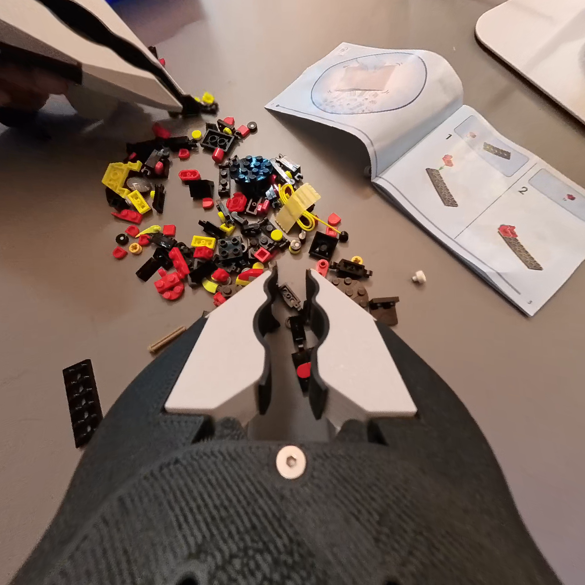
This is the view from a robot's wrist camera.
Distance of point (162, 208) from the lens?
186 millimetres.

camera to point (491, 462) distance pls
54 millimetres.

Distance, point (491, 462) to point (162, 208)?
219 millimetres.

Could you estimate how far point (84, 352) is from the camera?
161 millimetres.

